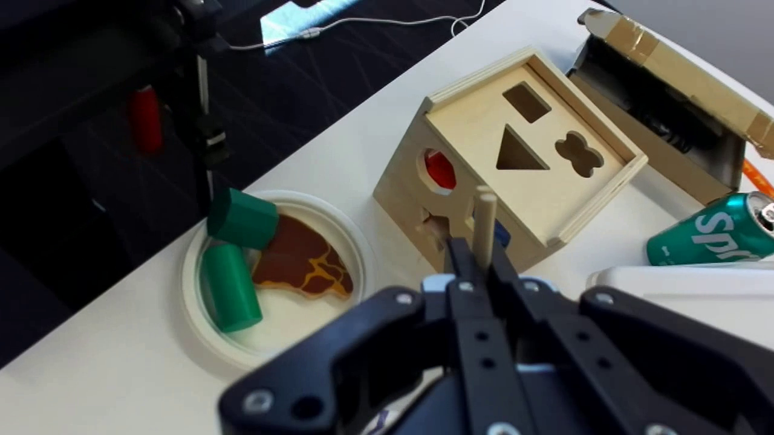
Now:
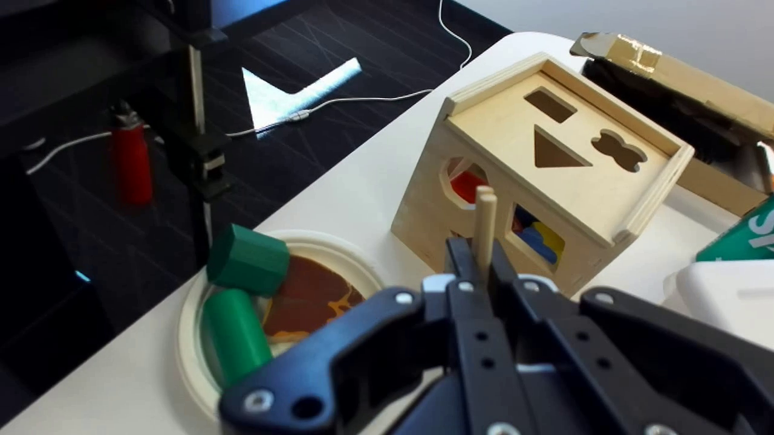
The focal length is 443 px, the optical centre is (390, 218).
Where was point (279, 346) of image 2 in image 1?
[264, 293]
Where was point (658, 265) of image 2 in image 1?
[611, 245]
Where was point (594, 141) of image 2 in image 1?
[558, 143]
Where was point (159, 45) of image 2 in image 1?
[172, 38]
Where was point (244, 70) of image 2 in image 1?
out of view
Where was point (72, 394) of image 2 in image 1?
[97, 318]
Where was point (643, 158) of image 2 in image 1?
[600, 163]
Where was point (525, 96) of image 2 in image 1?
[504, 93]
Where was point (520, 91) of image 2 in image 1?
[501, 86]
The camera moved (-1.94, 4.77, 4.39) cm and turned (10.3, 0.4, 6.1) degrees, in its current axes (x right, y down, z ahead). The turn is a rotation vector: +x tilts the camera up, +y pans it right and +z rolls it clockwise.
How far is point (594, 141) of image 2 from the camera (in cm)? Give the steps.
Match in image 1: (558, 143)
Lens distortion: small
With the camera's turn undone = (558, 143) rotated by (-10.3, -0.4, -6.1) degrees = (547, 206)
Shift in y = 206 - 141 = 65 px
Pixels from centre = 206 - 218 = -12 px
Depth = (focal length * move down - pixels from centre * move ahead) / shift = (443 * 4.77 - (-12) * 4.39) / 65 = (2113.11 - (-52.68)) / 65 = 2165.79 / 65 = 33.3 cm
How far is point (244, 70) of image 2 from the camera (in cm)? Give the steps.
Match in image 1: out of view, so can't triangulate
Depth ~ 186.3 cm
